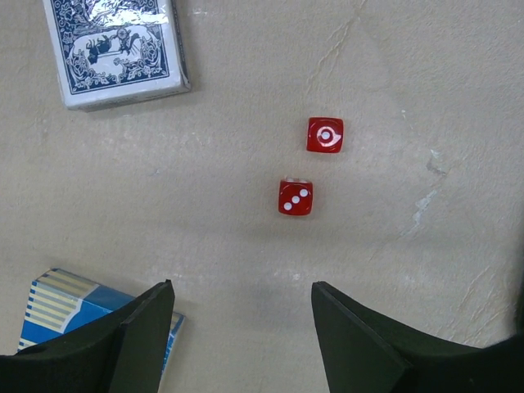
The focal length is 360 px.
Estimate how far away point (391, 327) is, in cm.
8.9
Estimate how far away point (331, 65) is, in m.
0.187
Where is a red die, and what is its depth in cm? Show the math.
Position in the image: (324, 137)
Edge pixels: (308, 134), (342, 136)
Apparent size = √((342 − 308)² + (136 − 134)²) = 34 px
Real size ≈ 1.7 cm
Distance from the camera = focal length × real size / apparent size = 360 × 1.7 / 34 = 18.0 cm
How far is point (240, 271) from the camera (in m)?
0.213
